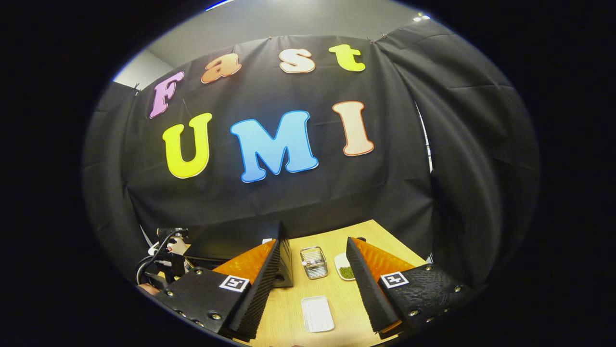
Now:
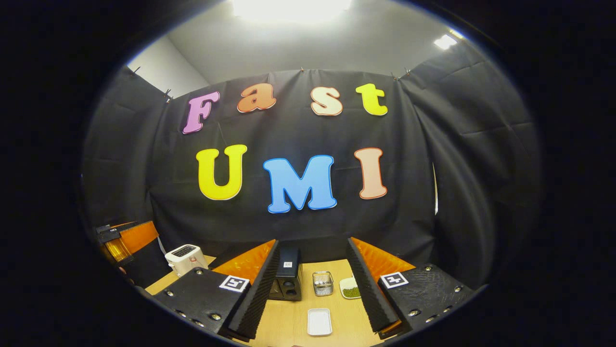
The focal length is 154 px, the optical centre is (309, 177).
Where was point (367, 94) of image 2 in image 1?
[341, 53]
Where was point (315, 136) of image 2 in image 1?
[286, 93]
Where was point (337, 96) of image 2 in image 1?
[308, 56]
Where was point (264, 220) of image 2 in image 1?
[240, 192]
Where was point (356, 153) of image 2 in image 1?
[334, 107]
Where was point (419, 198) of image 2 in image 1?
[411, 155]
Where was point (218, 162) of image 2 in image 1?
[184, 137]
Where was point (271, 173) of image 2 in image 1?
[240, 137]
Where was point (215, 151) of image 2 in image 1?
[180, 126]
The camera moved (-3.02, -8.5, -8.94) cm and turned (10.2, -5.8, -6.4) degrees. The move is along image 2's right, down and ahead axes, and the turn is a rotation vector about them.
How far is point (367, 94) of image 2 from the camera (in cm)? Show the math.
Match in image 1: (341, 53)
Lens distortion: too large to triangulate
Estimated depth ≈ 77.8 cm
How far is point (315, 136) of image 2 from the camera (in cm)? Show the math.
Match in image 1: (286, 93)
Lens distortion: too large to triangulate
Estimated depth ≈ 75.5 cm
